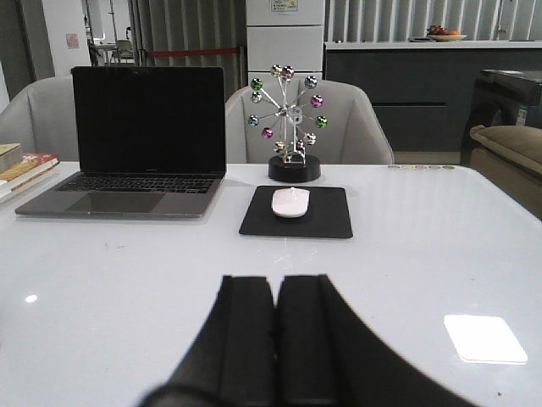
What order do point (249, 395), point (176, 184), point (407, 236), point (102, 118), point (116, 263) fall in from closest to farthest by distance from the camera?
point (249, 395), point (116, 263), point (407, 236), point (176, 184), point (102, 118)

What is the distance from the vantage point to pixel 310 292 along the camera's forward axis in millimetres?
110

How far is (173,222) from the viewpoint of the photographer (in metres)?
0.639

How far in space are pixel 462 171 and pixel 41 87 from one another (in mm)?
1131

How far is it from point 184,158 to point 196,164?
1.10 inches

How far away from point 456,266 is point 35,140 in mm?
1150

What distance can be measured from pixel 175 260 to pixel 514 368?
0.377 metres

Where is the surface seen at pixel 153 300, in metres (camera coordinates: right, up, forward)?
(-0.125, -0.116, 0.456)

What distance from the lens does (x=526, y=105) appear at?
165.5 cm

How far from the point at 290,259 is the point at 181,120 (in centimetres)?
41.5

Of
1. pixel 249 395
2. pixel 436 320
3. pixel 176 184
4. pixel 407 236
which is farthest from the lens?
pixel 176 184

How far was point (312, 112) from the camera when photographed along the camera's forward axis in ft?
3.428

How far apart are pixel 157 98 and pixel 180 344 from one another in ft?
1.796

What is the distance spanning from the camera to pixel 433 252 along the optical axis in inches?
21.55

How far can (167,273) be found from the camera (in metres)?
0.505

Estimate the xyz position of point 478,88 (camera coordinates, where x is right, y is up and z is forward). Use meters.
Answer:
(1.071, 0.534, 2.140)

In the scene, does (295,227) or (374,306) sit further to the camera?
(295,227)

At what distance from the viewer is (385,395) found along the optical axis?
7.2cm

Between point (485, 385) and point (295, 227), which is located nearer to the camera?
point (485, 385)

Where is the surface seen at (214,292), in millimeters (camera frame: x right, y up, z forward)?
(-60, -110, 468)

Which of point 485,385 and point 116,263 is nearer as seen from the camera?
point 485,385

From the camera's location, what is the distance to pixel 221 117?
0.812 metres

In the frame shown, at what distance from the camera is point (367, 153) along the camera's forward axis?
96.1 centimetres
